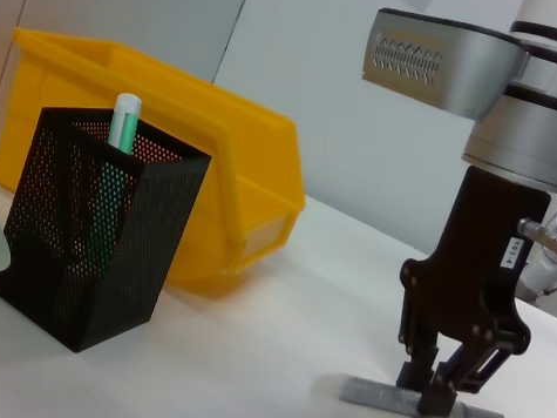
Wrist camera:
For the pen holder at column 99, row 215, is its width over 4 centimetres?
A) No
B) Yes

B

